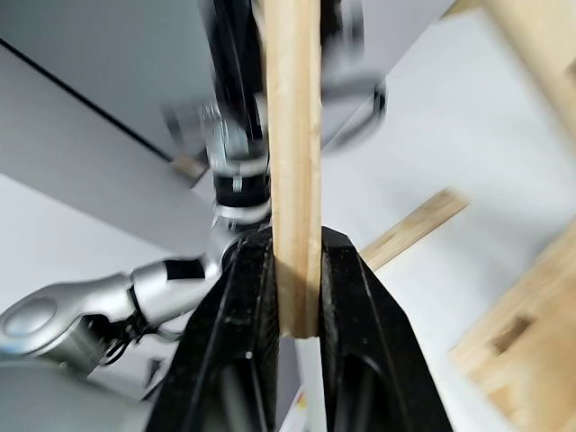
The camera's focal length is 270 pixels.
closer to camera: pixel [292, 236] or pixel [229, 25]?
Pixel [292, 236]
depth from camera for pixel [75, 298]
27.4 centimetres
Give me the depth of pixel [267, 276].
6.8 centimetres
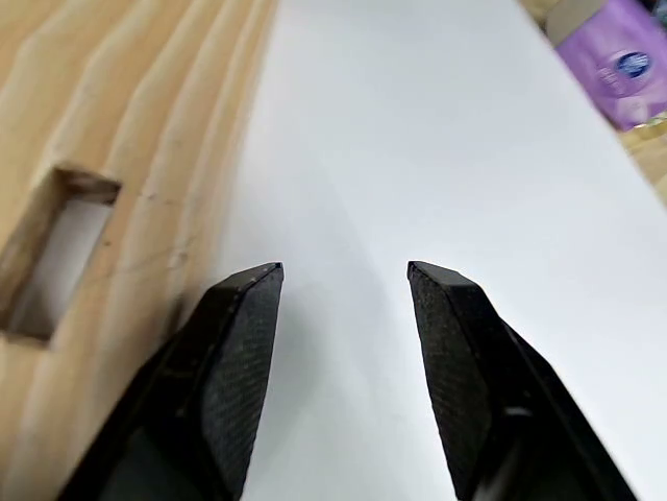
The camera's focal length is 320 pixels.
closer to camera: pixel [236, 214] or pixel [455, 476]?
Pixel [455, 476]
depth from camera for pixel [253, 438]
7.7 centimetres
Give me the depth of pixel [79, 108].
9.0 centimetres
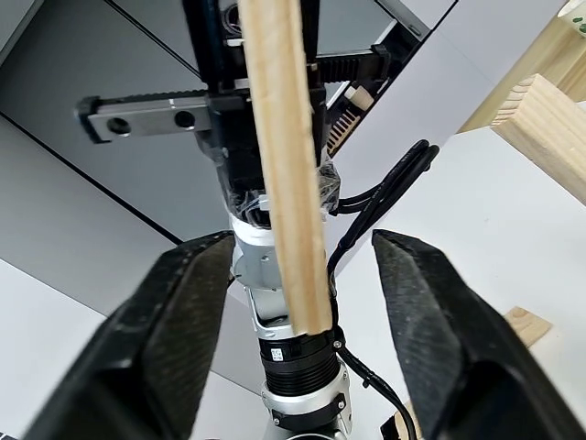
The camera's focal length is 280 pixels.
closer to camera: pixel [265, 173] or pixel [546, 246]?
Pixel [265, 173]
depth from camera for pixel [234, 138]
13.0 centimetres
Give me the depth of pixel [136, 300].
6.1 centimetres
